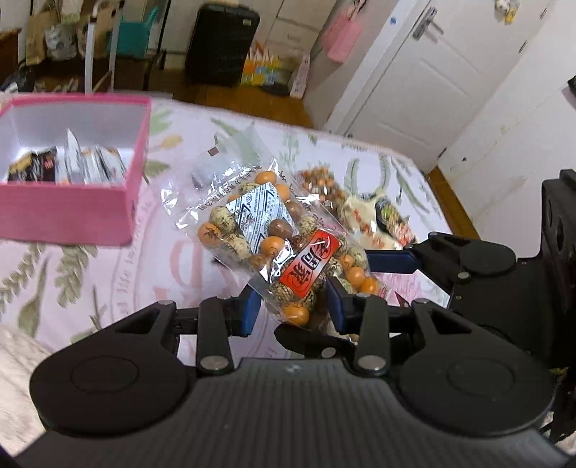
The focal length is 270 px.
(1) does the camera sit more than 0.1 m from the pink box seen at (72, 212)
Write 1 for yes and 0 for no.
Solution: 1
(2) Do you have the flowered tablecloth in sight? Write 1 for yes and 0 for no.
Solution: 1
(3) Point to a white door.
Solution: (424, 79)
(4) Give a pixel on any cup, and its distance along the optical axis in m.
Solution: Not in the image
